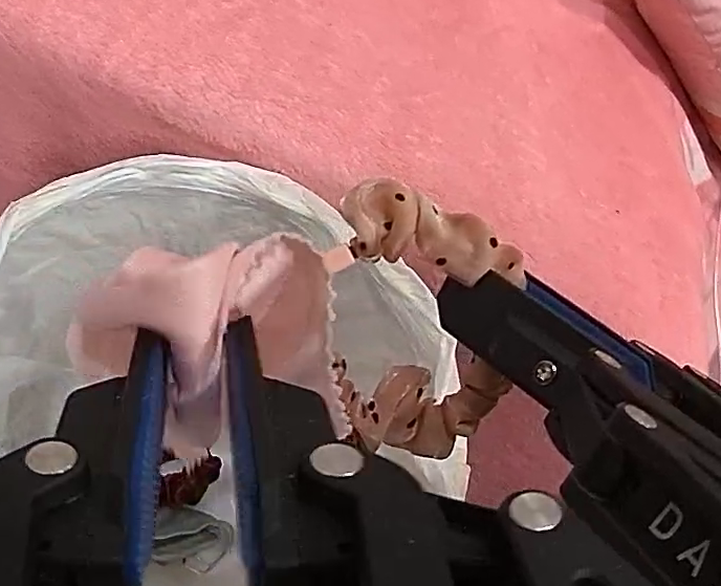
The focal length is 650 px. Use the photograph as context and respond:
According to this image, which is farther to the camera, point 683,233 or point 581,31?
point 581,31

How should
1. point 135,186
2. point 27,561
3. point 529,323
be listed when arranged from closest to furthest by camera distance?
1. point 27,561
2. point 529,323
3. point 135,186

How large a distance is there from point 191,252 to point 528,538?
312 millimetres

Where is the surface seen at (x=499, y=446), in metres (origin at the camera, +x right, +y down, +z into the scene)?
(0.096, 0.103, 0.420)

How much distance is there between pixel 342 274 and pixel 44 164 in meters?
0.191

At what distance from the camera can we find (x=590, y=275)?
1.198 feet

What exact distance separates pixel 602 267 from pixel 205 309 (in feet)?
1.046

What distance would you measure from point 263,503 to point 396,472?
1.7 centimetres

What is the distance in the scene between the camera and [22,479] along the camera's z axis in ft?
0.230

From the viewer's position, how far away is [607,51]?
0.513 meters

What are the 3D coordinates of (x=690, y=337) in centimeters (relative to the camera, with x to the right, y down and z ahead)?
(21.7, 3.7, 38.2)

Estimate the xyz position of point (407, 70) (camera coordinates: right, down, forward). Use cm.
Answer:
(3.3, -13.7, 39.0)

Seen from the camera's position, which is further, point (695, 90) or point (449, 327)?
point (695, 90)

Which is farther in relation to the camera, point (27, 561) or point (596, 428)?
point (596, 428)

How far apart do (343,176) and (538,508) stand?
0.880ft

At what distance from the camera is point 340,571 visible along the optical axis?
0.073 meters

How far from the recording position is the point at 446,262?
152 mm

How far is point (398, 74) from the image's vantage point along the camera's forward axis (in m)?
0.385

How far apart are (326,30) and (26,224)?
22.4 centimetres

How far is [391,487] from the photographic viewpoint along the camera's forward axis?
7.9 cm

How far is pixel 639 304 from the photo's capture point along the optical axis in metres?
0.372

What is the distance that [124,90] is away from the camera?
0.308 m

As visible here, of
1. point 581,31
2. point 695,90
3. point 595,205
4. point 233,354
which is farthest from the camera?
point 695,90
